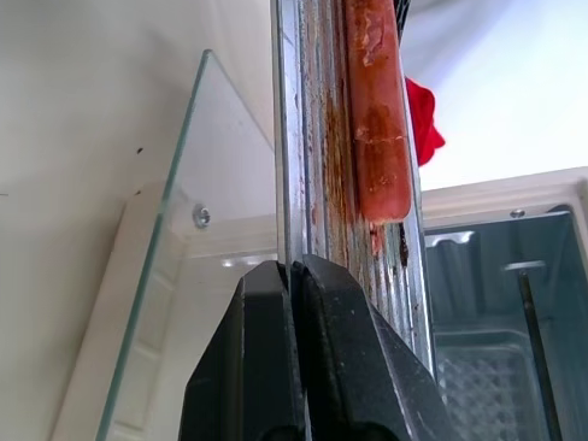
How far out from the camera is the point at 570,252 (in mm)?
265

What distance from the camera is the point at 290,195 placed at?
0.095 meters

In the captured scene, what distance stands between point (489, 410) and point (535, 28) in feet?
2.456

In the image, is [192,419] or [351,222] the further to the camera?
[351,222]

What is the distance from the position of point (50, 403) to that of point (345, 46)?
155mm

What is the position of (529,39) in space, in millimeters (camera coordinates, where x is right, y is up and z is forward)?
(405, 313, 845)

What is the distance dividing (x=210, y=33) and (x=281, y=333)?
290 millimetres

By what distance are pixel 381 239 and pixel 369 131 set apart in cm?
4.0

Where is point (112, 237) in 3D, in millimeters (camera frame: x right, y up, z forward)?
(-77, -7, 196)

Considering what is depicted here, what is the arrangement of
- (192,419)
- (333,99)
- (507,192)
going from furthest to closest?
1. (507,192)
2. (333,99)
3. (192,419)

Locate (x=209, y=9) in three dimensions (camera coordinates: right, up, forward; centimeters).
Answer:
(-5.8, 14.4, 32.0)

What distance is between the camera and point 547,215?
0.879ft

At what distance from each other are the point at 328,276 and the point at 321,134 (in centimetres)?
5.4

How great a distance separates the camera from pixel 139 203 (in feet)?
0.687

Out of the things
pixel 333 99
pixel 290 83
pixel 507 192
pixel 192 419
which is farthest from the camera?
pixel 507 192

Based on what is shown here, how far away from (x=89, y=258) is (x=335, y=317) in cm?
14.4

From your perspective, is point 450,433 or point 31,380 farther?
point 31,380

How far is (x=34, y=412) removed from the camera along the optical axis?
0.151 meters

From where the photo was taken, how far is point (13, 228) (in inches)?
6.08

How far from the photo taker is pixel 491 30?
87.2 centimetres

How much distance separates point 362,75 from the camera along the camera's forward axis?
0.148 metres

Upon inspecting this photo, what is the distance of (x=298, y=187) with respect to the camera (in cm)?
9.8
